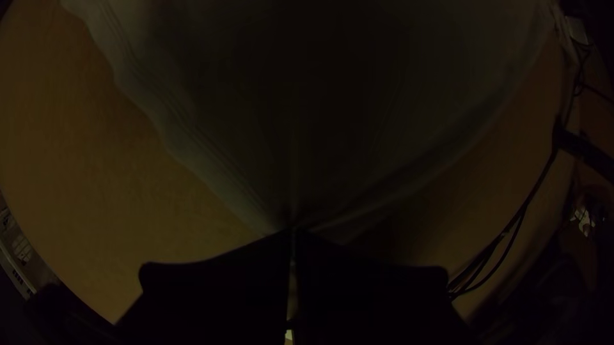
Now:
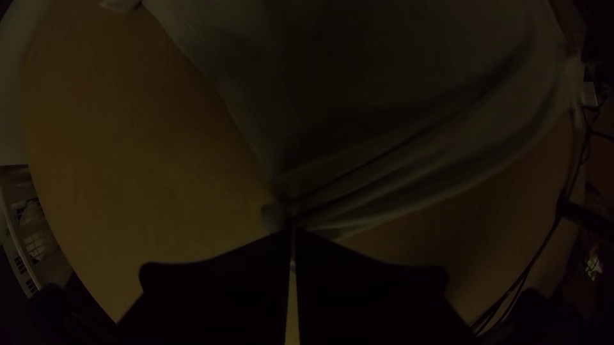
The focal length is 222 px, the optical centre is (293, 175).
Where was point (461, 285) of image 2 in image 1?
[436, 221]
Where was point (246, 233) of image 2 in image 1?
[117, 157]
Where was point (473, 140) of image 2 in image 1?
moved
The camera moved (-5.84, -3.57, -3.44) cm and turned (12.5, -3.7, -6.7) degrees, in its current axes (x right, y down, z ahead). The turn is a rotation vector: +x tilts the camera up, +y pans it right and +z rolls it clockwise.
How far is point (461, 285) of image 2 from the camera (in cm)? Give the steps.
Match in image 1: (436, 221)
Lens distortion: too large to triangulate
Estimated depth ≈ 14.2 cm
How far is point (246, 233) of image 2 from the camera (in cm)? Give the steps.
Match in image 1: (117, 157)
Lens distortion: too large to triangulate
Estimated depth ≈ 13.2 cm
